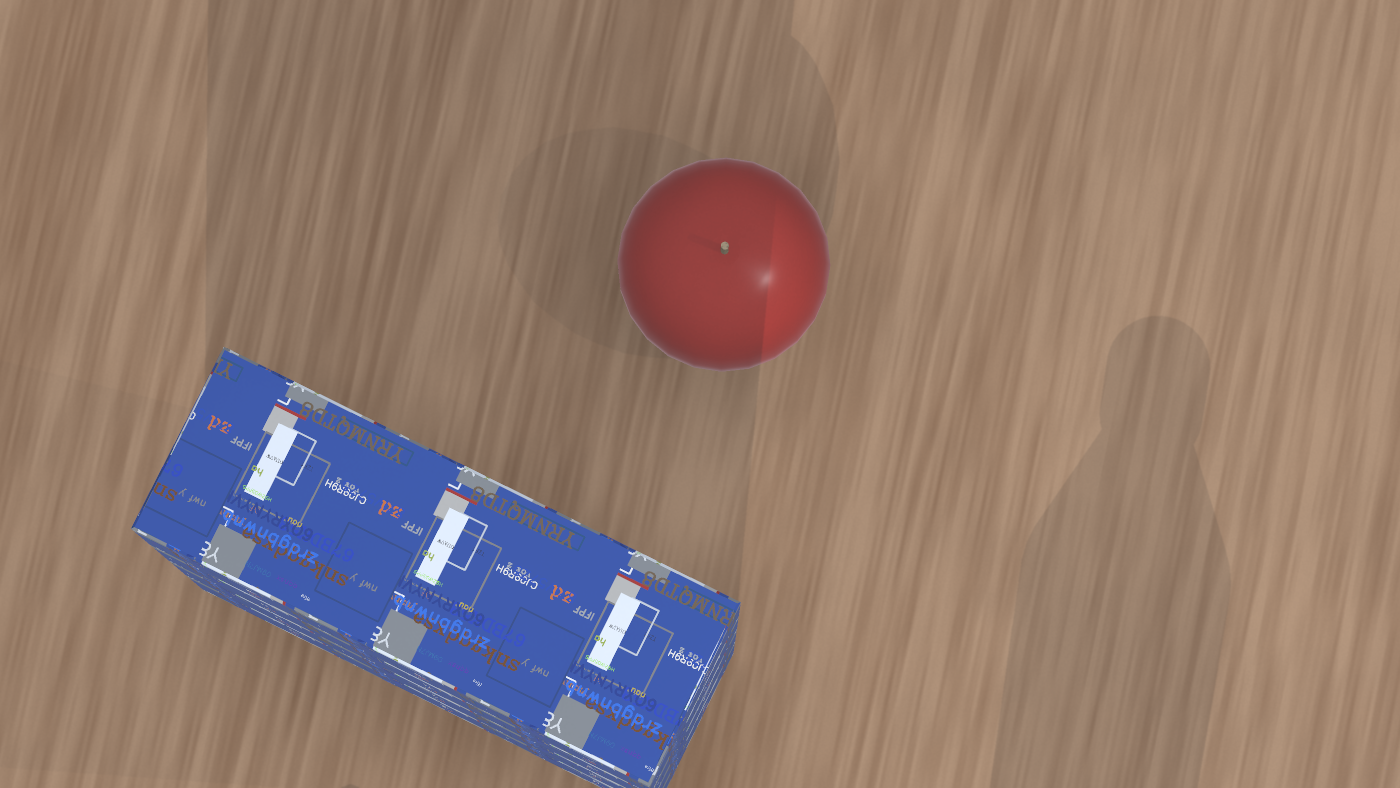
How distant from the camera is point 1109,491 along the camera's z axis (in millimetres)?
1657

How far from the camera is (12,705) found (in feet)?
5.406

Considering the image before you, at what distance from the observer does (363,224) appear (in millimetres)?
1667

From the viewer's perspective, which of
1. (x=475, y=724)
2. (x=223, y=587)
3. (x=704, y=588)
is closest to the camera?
(x=704, y=588)

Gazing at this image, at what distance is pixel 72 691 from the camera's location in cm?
164.8

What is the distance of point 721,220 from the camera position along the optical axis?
160.5 centimetres

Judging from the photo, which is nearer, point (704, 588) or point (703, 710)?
point (704, 588)

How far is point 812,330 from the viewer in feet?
5.456

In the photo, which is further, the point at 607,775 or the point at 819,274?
the point at 819,274

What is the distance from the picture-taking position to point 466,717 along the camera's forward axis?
161.4cm

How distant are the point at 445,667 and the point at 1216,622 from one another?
32.6 centimetres

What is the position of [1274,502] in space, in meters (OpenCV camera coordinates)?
(0.187, 0.035, 1.657)

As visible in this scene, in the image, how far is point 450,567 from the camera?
56.44 inches

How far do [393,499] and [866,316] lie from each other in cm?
27.4

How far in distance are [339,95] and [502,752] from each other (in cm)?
22.2

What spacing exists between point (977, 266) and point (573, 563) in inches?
10.98

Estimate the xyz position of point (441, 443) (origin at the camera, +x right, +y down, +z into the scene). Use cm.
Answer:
(-8.4, 1.6, 165.8)
